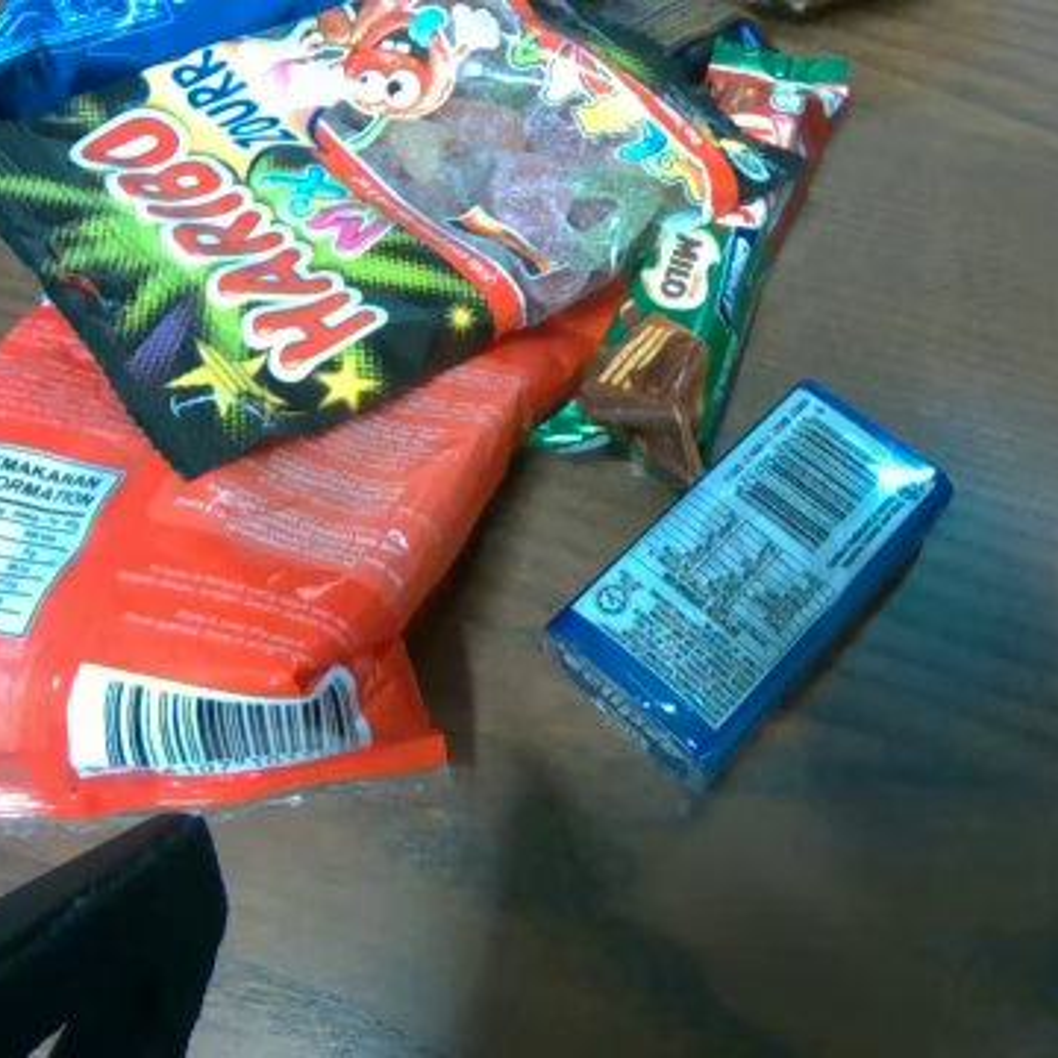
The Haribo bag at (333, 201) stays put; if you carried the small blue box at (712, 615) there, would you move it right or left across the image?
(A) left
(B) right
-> A
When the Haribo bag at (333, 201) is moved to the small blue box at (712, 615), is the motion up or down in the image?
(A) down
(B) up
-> A
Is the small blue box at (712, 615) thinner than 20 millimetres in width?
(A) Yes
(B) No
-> B
